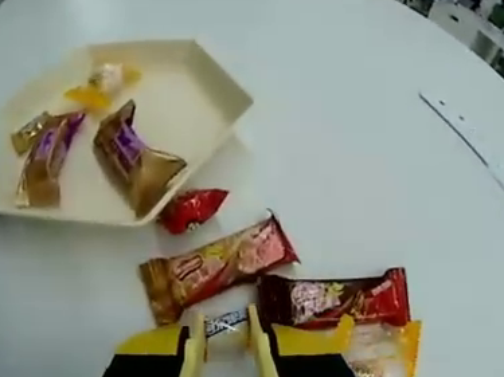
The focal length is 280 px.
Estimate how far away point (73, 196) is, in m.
0.170
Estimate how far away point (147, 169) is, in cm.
16.0
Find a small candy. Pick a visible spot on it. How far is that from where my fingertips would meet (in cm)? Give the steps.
Where the fingertips would meet: pixel (253, 318), depth ≈ 12.8 cm
Small candy: pixel (179, 281), depth ≈ 13.9 cm
Ahead = object depth − fingertip depth = 13.9 − 12.8 = 1.1 cm
Right of the fingertips ≈ -3.7 cm
Down from the fingertips ≈ -1.6 cm
Distance = √(ahead² + right² + down²) = √(1.1² + (-3.7)² + (-1.6)²) = 4.2 cm
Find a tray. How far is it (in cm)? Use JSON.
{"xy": [191, 103], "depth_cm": 22.2}
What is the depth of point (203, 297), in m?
0.138
